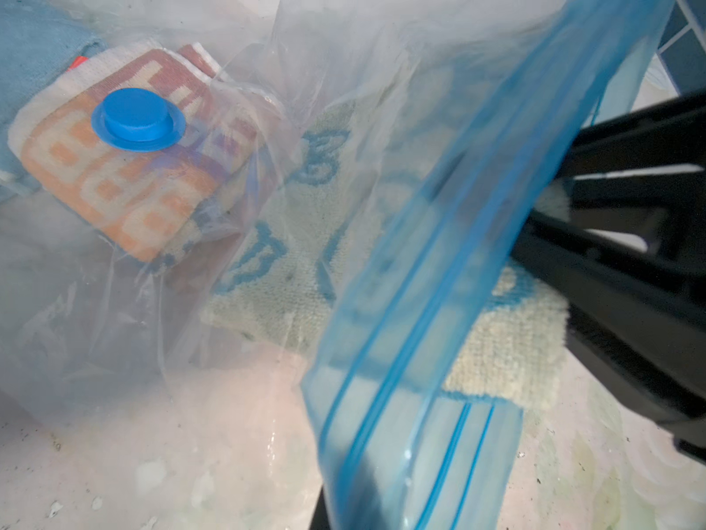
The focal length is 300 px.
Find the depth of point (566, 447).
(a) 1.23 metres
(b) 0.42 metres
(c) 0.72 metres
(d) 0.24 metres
(d) 0.24 metres
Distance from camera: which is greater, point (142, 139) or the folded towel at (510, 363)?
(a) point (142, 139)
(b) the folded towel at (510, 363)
(a) point (142, 139)
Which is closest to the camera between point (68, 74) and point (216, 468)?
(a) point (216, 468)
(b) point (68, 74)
(a) point (216, 468)
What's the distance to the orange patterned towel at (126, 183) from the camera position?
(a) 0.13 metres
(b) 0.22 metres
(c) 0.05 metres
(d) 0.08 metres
(b) 0.22 metres
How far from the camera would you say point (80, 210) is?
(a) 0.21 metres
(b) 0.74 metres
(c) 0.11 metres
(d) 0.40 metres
(a) 0.21 metres
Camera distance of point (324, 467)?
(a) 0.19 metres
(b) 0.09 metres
(b) 0.09 metres
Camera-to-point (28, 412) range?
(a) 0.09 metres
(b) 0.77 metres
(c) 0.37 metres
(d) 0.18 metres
(d) 0.18 metres
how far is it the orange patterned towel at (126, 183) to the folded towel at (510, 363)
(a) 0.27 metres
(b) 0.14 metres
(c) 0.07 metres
(a) 0.27 metres
